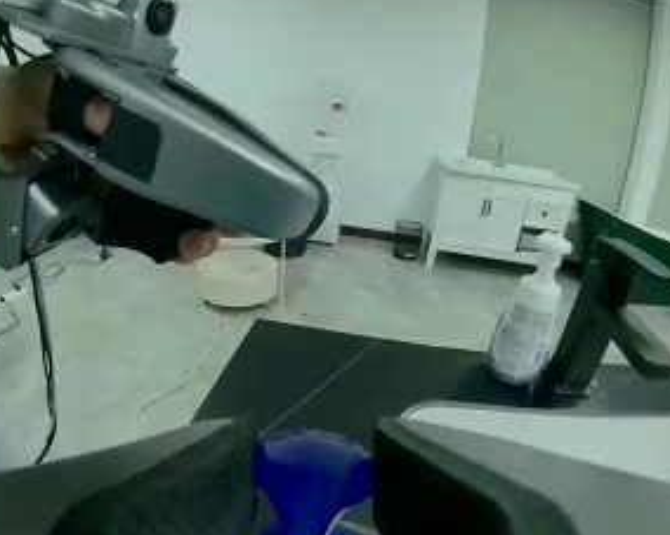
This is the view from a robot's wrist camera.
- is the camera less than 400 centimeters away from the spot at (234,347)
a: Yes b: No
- a
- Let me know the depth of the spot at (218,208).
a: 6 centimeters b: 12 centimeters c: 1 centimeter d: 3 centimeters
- b
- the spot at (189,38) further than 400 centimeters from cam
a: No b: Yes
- a
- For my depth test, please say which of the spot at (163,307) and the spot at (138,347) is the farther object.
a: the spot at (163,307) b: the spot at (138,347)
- a
